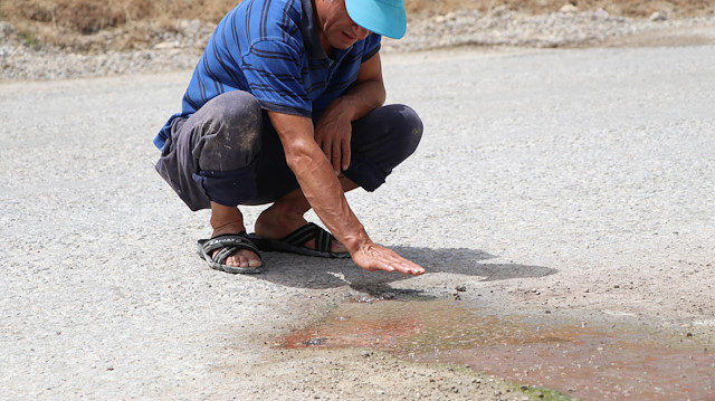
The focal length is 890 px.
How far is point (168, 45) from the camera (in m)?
10.94
